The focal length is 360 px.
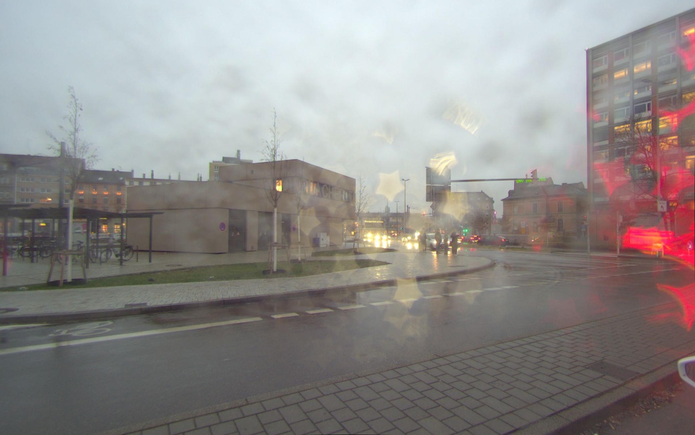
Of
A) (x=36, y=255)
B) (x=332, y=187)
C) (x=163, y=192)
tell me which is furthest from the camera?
(x=332, y=187)

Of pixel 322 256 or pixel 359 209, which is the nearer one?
pixel 322 256

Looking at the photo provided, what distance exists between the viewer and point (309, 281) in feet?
32.4

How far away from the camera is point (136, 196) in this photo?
85.7ft

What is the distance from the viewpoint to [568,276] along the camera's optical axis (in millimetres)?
11042

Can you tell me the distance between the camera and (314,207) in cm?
3419

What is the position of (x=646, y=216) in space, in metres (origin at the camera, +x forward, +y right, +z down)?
(24.43, 20.33, -0.20)

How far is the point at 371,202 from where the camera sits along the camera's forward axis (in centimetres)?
2616

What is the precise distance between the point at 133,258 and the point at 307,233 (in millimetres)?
16346

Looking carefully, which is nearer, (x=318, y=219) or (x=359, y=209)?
(x=359, y=209)

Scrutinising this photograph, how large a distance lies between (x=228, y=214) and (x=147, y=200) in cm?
703

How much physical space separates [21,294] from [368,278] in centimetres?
841

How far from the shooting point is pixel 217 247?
2302 cm

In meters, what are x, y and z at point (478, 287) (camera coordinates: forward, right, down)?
(8.88, 3.19, 1.62)

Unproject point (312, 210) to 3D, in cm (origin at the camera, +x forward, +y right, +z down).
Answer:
(3387, -356, -87)

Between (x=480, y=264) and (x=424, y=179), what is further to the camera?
(x=424, y=179)

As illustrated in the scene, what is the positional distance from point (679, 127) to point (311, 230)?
27.2 metres

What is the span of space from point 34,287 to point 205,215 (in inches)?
535

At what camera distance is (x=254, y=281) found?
9813 mm

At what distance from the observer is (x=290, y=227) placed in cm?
3055

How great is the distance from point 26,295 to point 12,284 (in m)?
4.08

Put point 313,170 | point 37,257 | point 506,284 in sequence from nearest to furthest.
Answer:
point 506,284 → point 37,257 → point 313,170

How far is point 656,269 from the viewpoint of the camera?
24084 mm
